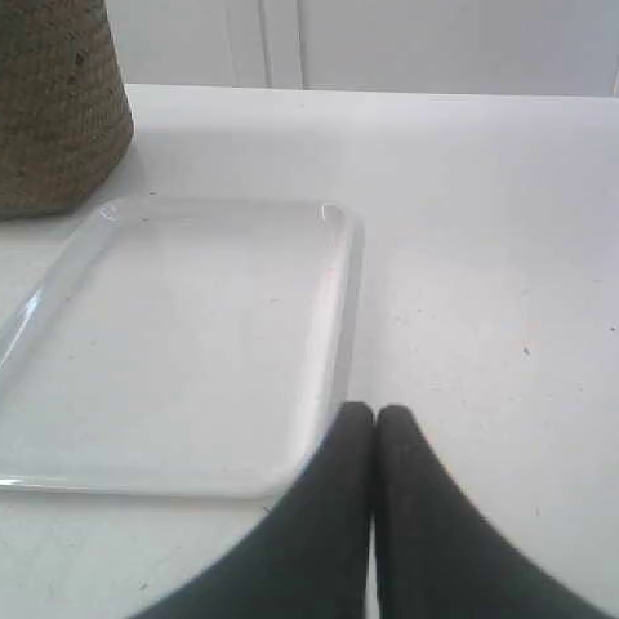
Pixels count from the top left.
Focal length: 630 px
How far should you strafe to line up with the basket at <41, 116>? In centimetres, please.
The horizontal offset in the image from the tool tip to the basket at <41, 116> is 21.7 cm left.
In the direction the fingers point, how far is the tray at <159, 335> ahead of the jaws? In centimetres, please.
The forward offset of the tray at <159, 335> from the gripper's fingertips along the approach axis is 23.5 cm.
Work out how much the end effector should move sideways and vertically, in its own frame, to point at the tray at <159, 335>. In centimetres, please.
The sideways and vertical offset from the gripper's axis to the tray at <159, 335> is 12.2 cm left and 8.7 cm down.
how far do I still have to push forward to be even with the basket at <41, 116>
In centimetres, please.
Only counting the approach direction, the basket at <41, 116> is forward of the fingertip plane by 33.8 cm.
